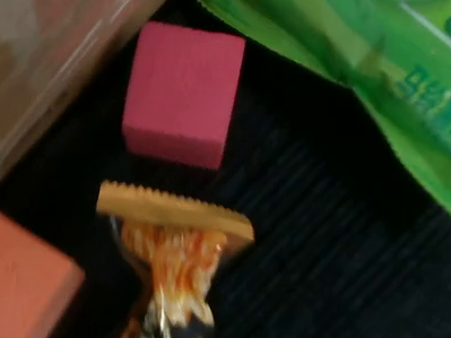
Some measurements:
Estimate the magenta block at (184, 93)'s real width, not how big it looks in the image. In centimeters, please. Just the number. 4
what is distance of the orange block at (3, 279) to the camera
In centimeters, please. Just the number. 22
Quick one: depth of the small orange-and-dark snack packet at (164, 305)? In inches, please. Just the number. 9
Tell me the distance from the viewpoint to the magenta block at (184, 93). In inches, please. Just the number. 9
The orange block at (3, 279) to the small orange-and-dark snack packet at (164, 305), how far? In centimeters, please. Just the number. 5
